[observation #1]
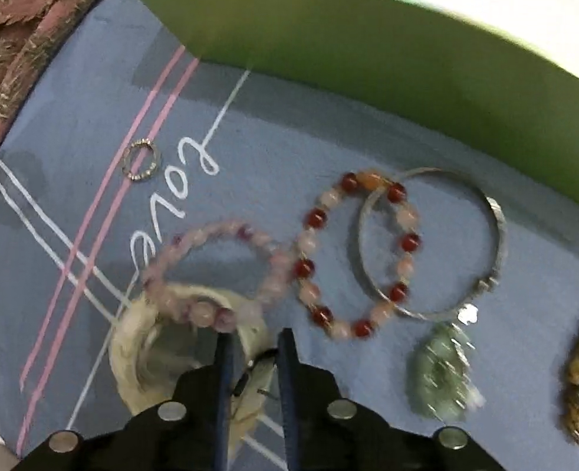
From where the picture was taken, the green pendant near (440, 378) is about 0.12m away.
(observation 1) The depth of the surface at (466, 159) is 0.14m.
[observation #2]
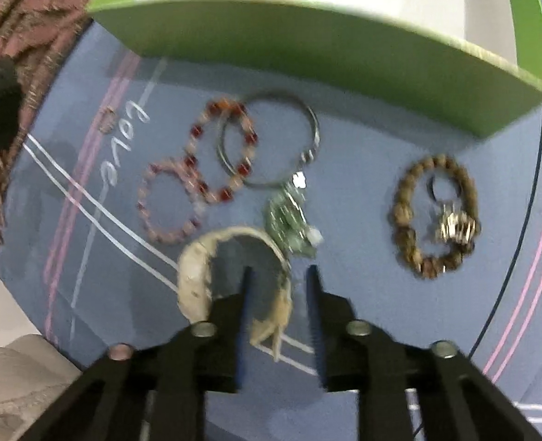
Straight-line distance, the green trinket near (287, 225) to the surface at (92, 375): 0.12m.
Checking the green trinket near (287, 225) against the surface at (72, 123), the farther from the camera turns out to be the surface at (72, 123).
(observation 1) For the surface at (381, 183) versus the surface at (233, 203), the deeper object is the surface at (233, 203).
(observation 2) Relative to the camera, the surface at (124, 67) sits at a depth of 0.20m.
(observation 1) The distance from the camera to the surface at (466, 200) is 0.14m.
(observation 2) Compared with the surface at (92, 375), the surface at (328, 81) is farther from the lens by 0.10m.
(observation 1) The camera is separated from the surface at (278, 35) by 0.12m.
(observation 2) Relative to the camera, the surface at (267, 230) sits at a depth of 0.17m.
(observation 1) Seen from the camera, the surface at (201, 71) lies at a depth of 0.17m.
